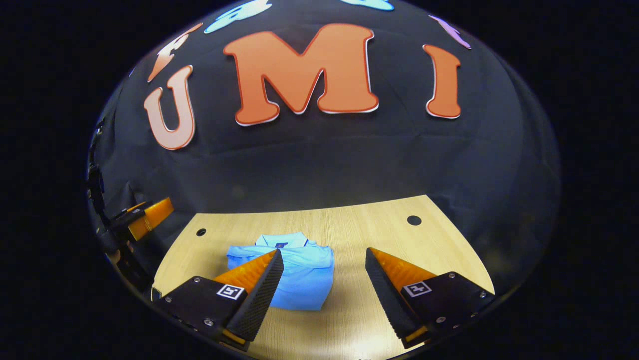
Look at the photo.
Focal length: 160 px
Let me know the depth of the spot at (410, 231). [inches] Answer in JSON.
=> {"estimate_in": 17}
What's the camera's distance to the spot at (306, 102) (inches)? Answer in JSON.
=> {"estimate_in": 13}
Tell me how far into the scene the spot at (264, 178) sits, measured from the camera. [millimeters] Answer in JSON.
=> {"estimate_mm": 495}
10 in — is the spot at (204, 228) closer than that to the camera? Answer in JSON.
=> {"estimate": false}
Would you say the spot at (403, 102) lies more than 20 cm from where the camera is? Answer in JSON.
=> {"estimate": true}
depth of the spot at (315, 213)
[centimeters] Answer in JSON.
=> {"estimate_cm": 58}
